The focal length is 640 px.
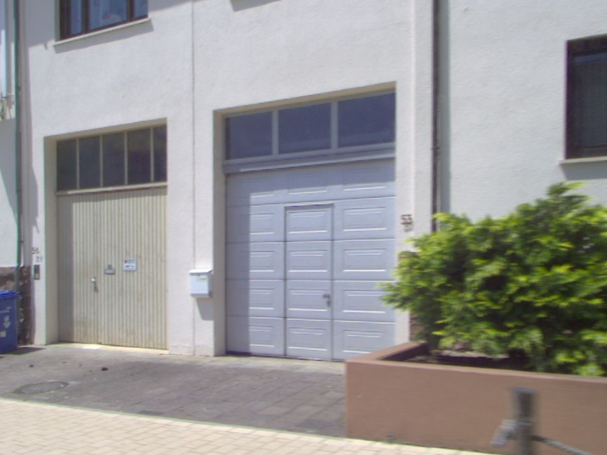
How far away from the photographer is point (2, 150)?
1237 centimetres

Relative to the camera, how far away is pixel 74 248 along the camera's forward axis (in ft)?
38.7

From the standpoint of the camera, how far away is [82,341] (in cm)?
1154

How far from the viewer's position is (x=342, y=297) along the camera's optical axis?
9.09m

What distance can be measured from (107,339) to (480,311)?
25.2 feet

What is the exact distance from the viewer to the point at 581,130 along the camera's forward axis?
7.77 meters

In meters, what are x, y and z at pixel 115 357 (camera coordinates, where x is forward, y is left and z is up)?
(10.11, 3.04, -2.01)

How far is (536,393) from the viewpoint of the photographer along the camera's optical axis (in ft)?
15.5

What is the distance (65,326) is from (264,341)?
4.42 metres

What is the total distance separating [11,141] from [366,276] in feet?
24.9

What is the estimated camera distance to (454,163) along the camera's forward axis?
26.7 ft

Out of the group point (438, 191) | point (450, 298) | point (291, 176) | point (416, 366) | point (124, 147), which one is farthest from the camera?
point (124, 147)

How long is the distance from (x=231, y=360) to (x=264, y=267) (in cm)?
143

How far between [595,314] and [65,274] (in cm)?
955

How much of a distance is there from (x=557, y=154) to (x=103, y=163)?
7.60 meters

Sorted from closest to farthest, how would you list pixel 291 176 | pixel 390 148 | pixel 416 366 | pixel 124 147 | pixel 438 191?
pixel 416 366, pixel 438 191, pixel 390 148, pixel 291 176, pixel 124 147

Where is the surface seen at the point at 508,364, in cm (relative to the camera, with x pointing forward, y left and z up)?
(600, -193, -125)

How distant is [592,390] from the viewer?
4.57m

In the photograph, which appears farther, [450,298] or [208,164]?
[208,164]

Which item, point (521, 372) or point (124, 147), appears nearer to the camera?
point (521, 372)

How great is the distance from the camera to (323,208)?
9.33 m

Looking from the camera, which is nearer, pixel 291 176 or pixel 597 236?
pixel 597 236

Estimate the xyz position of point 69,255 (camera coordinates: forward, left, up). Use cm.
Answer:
(1183, 438, -50)
